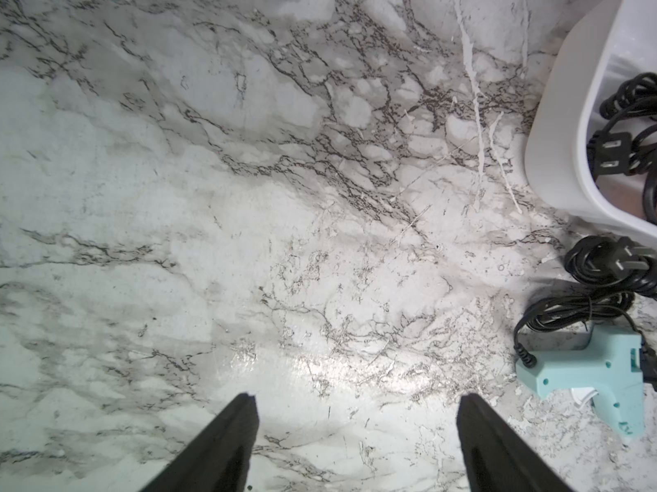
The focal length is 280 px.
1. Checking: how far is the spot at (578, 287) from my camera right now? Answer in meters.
about 0.227 meters
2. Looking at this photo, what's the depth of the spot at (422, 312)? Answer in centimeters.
about 22.4 centimeters
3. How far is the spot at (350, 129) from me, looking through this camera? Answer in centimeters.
about 20.6 centimeters
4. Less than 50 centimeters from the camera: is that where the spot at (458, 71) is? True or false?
true
